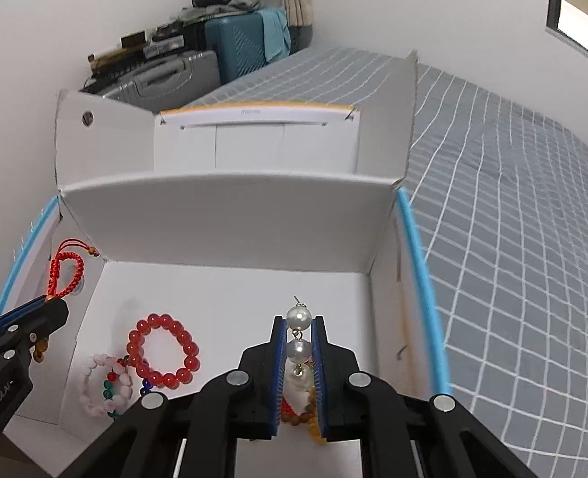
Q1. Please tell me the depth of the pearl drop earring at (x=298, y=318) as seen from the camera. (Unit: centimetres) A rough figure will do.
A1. 12

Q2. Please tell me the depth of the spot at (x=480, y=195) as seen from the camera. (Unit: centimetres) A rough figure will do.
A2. 41

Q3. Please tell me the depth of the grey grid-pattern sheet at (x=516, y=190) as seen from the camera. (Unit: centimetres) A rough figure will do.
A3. 43

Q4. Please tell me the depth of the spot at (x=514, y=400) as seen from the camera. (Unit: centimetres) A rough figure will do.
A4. 17

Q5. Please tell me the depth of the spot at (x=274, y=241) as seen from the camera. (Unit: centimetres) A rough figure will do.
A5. 26

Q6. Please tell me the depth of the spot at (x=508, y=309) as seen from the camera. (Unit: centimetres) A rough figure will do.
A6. 25

